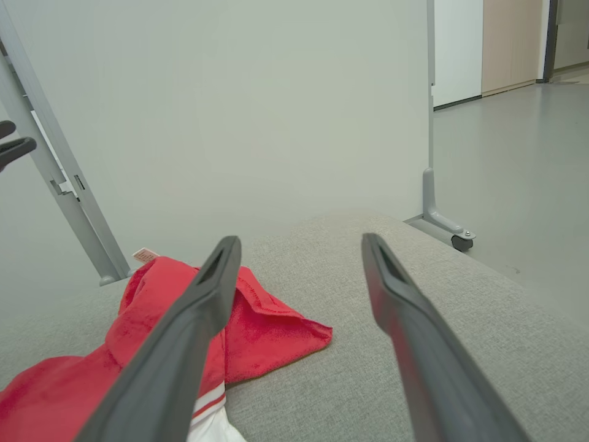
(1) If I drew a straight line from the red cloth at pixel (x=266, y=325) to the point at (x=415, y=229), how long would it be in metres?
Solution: 0.27 metres
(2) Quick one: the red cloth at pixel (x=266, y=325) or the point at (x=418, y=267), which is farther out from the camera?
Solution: the point at (x=418, y=267)
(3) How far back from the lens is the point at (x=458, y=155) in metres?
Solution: 2.16 metres
